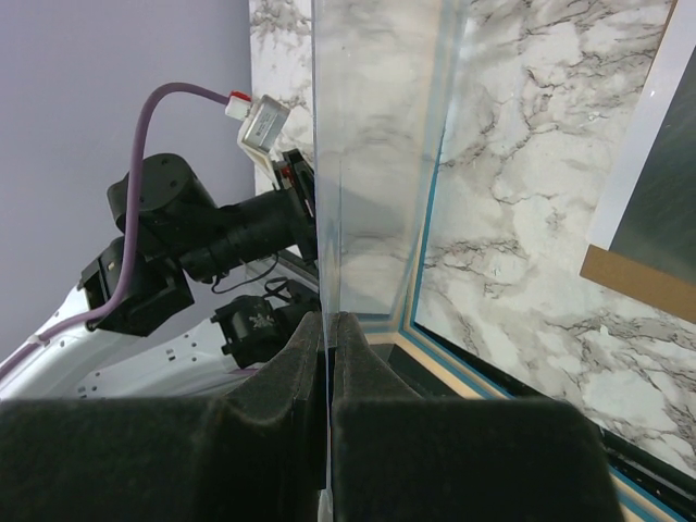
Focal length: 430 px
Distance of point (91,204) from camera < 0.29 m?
No
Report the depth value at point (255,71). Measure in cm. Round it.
That's 69 cm.
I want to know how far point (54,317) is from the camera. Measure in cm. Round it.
Point (54,317) sits about 40 cm away.
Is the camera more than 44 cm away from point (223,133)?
Yes
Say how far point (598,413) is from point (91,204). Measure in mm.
I get 730 mm.
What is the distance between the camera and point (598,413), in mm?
The camera is 310 mm from point (598,413).
